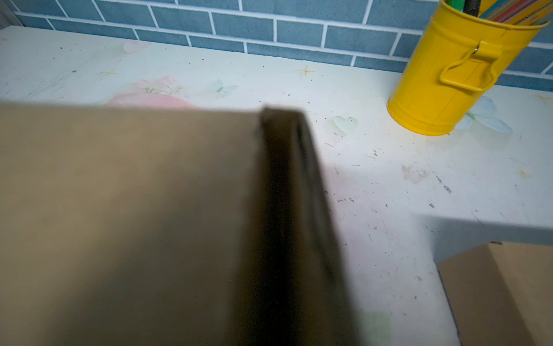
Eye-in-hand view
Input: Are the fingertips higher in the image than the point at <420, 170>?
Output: no
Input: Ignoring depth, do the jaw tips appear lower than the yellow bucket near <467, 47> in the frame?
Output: yes
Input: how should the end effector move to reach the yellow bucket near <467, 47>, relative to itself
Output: 0.18 metres right / 0.11 metres up / 0.16 metres forward
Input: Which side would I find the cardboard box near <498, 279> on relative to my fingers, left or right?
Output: right
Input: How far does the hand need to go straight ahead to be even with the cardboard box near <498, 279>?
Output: about 0.02 metres
